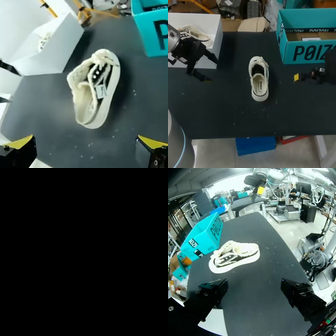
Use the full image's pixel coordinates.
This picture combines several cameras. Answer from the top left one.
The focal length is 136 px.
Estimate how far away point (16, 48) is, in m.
1.57
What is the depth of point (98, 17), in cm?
210.6
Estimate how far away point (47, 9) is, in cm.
182.9
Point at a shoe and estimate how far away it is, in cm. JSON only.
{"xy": [93, 86], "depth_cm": 33.8}
